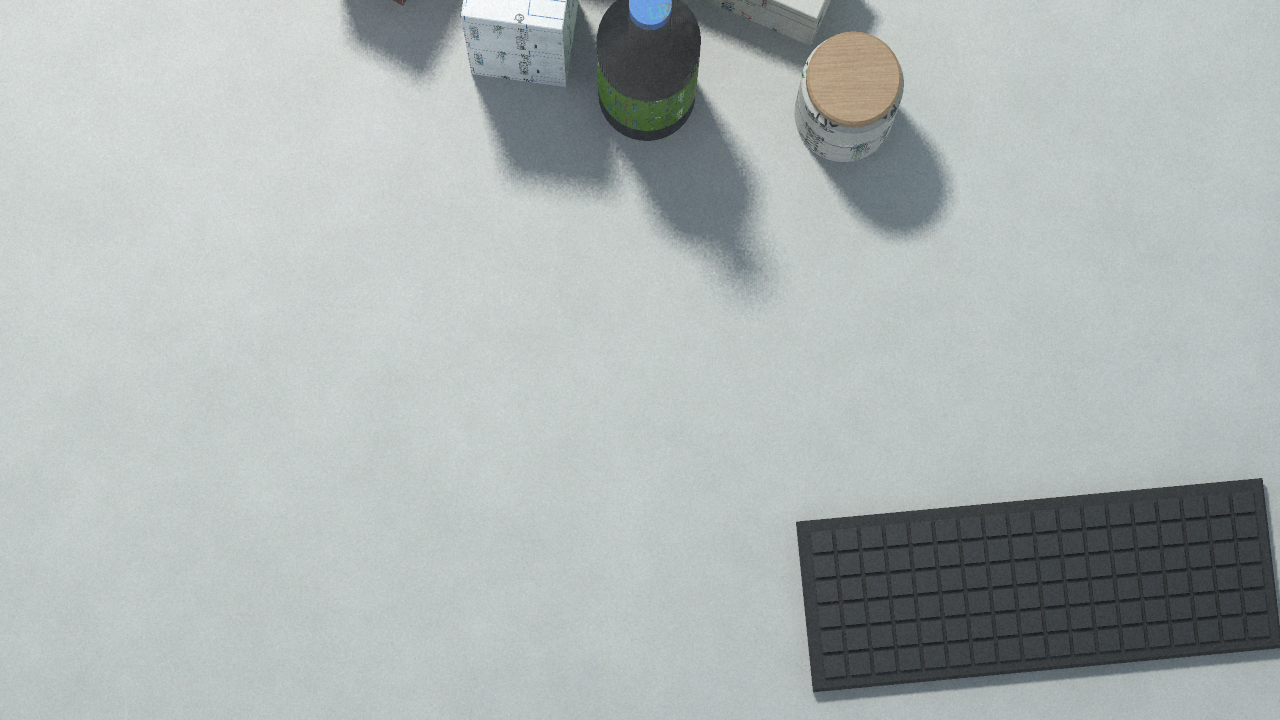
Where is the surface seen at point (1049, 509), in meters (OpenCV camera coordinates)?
(0.312, 0.114, 2.870)

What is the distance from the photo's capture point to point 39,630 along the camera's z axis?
2.866 meters

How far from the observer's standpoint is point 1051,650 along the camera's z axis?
112.28 inches

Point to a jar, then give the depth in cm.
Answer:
[848,96], 278.6 cm

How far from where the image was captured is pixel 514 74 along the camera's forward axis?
2.906 metres

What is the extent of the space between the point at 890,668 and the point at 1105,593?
173 millimetres

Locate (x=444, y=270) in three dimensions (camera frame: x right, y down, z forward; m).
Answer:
(-0.151, -0.069, 2.906)

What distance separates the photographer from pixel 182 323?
2.899 meters

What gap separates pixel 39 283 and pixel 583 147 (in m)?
0.433

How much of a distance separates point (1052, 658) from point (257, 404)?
637mm

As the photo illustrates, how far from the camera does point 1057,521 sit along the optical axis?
2.868 m

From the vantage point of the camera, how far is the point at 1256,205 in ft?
9.571

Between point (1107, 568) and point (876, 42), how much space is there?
1.439 feet

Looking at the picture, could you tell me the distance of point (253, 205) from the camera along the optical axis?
9.555 feet

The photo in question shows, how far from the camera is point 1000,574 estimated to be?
9.382 feet
